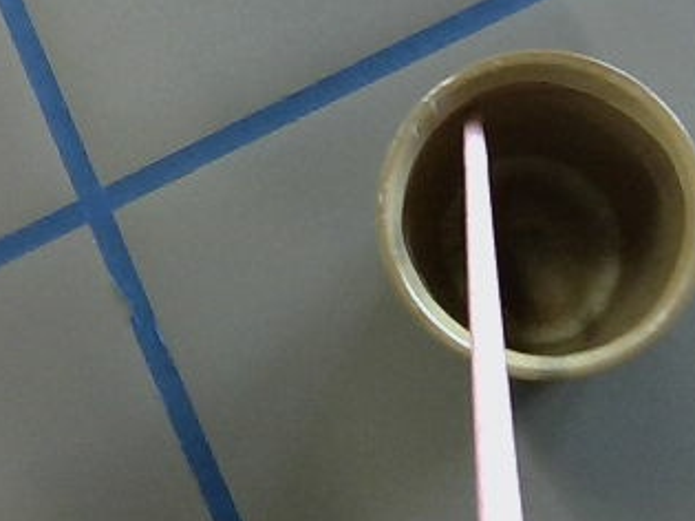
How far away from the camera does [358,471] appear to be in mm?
384

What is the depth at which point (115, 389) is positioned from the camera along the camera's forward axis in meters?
0.399

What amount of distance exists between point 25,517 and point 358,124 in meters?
0.193

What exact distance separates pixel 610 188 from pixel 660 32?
7.5cm

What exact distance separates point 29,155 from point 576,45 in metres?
0.217

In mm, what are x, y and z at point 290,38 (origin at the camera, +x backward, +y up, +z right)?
(-393, 86, -22)

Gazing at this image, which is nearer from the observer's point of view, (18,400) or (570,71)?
(570,71)

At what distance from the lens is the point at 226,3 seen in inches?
15.63

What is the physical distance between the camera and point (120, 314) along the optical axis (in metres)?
0.399

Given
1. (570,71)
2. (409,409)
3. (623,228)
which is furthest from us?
(409,409)

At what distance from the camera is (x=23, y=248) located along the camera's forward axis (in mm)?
406

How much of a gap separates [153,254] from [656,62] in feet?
0.671

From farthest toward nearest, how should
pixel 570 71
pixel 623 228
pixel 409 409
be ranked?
pixel 409 409
pixel 623 228
pixel 570 71

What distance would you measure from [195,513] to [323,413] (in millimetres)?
60

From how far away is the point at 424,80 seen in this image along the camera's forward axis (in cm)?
38.5

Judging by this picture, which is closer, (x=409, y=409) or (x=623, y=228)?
(x=623, y=228)

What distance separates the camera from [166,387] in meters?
0.396

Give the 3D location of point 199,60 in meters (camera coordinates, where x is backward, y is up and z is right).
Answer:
(-0.398, 0.078, -0.058)

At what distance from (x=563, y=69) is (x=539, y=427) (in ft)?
0.475

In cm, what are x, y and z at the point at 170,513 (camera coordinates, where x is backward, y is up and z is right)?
(-39.4, -9.2, -6.5)

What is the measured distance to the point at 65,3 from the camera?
0.407 meters

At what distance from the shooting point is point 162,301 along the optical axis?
39.7 centimetres

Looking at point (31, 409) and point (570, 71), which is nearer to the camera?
point (570, 71)
